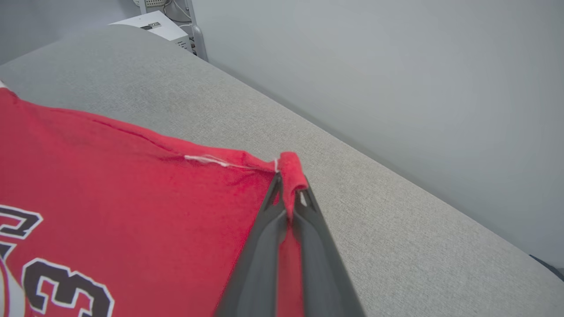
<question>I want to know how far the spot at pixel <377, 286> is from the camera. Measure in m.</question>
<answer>0.240 m.</answer>
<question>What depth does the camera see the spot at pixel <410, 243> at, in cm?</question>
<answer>27.5 cm.</answer>
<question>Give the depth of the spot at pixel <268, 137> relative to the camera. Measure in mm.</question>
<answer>340 mm.</answer>
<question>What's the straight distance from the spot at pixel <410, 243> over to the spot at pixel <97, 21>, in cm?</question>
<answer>181.7 cm.</answer>
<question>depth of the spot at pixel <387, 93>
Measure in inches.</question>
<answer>16.8 in.</answer>
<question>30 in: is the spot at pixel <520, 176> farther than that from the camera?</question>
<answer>Nope.</answer>
